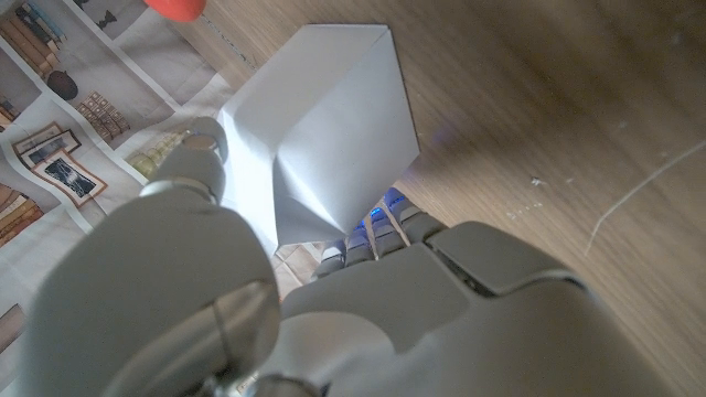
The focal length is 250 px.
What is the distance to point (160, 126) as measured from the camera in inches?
21.97

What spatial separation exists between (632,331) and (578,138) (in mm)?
133

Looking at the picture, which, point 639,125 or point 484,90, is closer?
point 639,125

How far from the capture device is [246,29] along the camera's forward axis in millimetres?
251

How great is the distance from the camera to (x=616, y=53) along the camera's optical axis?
67 millimetres

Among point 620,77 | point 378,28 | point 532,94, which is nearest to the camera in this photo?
point 620,77

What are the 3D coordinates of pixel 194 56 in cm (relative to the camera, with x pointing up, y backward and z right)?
(32.5, -59.1, -36.6)

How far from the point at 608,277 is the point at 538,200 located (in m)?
0.05

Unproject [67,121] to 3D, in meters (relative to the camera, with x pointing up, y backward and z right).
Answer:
(0.170, -0.556, -0.628)

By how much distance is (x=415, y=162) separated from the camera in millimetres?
189

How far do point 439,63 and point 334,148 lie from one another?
5.8 centimetres

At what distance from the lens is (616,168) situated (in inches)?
3.45

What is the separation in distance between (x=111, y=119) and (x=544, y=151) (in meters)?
0.78

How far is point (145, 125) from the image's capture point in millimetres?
557

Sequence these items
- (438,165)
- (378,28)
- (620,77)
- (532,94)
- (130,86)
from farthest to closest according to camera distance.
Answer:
(130,86)
(438,165)
(378,28)
(532,94)
(620,77)

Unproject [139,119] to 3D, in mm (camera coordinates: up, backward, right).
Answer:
(177, -562, -473)

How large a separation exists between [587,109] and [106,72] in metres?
0.84

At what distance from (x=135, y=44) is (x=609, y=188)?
83.5 cm

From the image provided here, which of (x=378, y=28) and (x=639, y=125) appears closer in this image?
(x=639, y=125)

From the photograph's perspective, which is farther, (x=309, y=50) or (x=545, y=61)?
(x=309, y=50)

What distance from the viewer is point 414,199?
24.4cm

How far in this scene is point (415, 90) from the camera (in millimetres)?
132

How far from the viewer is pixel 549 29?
7.4 cm
